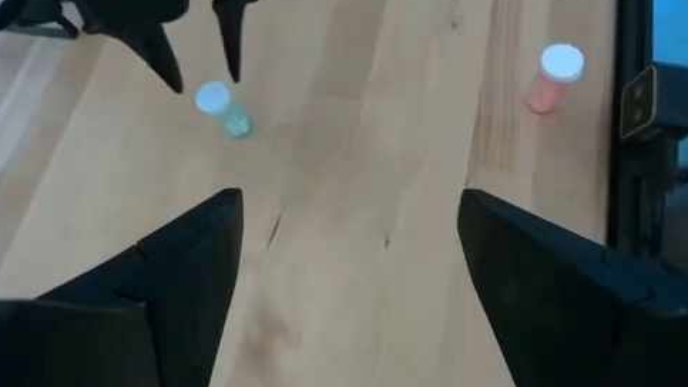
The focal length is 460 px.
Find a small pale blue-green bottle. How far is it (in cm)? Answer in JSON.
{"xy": [215, 103], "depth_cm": 35.6}
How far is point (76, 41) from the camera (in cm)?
49.8
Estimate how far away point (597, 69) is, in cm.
36.8
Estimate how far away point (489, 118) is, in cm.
37.0
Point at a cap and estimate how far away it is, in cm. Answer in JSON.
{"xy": [561, 59], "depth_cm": 31.1}
